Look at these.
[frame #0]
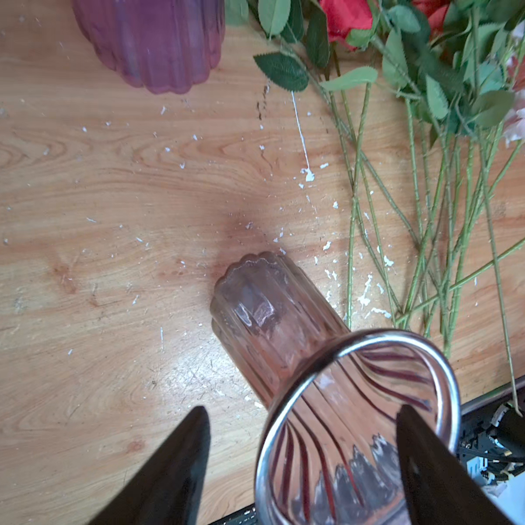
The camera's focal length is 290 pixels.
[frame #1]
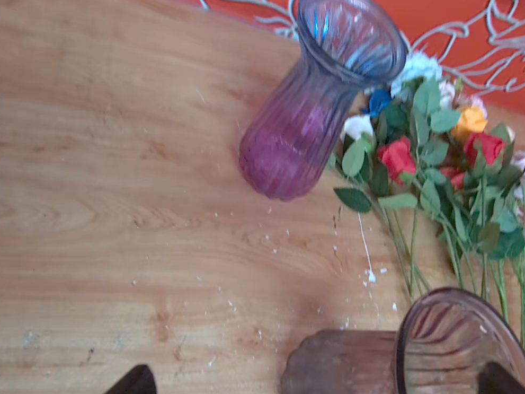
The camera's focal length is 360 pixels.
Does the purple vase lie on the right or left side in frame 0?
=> left
